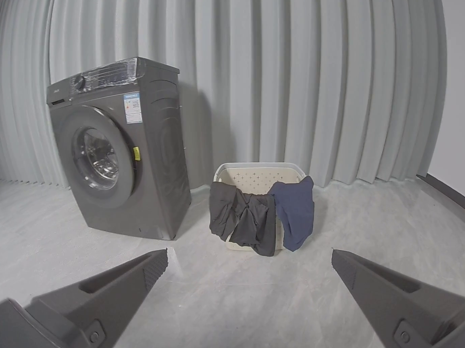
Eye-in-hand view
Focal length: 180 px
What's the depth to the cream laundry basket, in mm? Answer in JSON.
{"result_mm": 888}

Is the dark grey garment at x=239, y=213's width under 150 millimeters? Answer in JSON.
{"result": false}

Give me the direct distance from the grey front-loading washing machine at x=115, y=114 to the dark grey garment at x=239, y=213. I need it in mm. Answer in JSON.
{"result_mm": 604}

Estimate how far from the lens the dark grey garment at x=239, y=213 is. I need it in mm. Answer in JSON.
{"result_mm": 632}

